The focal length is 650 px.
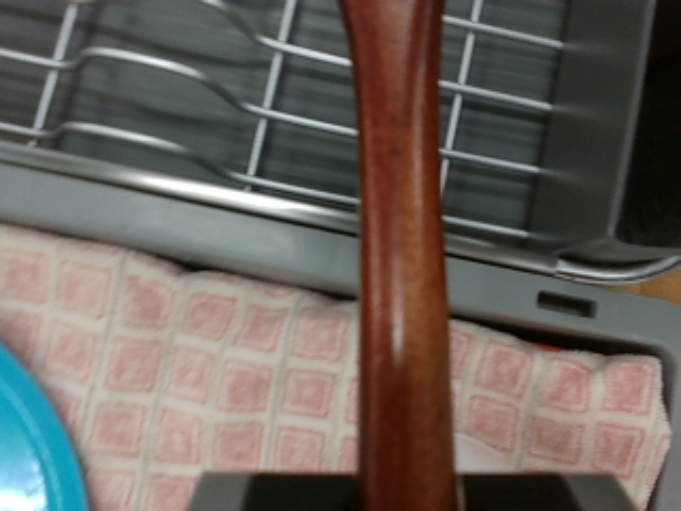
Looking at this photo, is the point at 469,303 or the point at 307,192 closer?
the point at 469,303

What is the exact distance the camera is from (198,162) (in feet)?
0.854

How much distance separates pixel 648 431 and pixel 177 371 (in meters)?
0.161

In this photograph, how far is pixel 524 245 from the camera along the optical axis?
0.295 metres

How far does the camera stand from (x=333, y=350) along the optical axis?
8.93 inches

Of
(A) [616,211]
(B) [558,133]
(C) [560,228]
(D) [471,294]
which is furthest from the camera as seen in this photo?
(B) [558,133]

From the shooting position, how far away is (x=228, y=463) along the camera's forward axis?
233 mm

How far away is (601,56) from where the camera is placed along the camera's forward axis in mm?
236

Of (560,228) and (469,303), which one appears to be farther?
(560,228)

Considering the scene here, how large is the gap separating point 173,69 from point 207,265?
3.22 inches

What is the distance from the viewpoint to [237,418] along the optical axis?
9.06 inches

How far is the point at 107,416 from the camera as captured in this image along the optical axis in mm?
225

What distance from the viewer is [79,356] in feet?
0.733

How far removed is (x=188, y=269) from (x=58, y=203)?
0.049 meters

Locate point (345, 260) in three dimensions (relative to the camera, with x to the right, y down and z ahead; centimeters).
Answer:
(-0.2, 0.2, 21.3)

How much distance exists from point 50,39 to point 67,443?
0.620ft

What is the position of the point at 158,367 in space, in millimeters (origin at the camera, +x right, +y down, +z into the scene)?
(-69, 40, 233)

